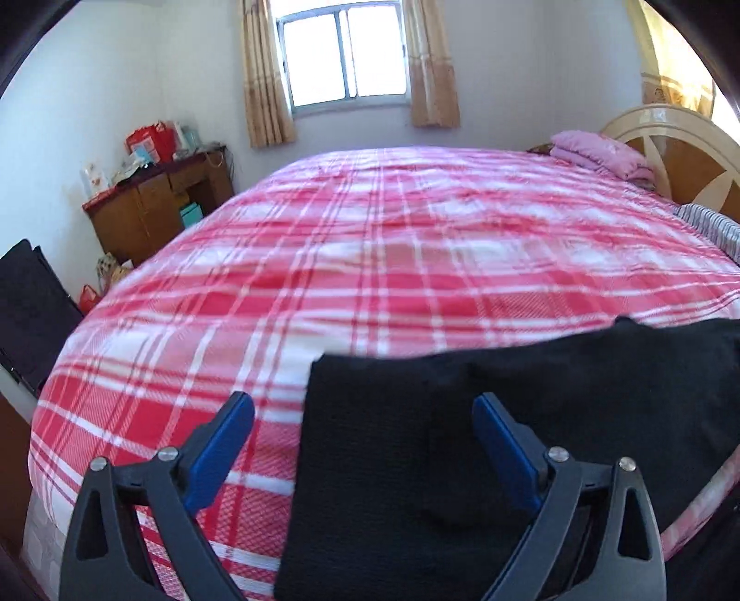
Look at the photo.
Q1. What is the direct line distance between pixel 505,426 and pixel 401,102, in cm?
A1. 239.7 cm.

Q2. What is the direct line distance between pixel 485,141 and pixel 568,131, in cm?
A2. 91.5 cm.

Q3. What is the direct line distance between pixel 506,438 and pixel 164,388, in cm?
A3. 19.5 cm.

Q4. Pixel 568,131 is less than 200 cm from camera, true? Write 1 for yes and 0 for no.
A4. 1

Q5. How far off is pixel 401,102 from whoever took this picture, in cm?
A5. 174.9 cm.

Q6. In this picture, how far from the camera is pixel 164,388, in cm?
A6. 15.2 cm.

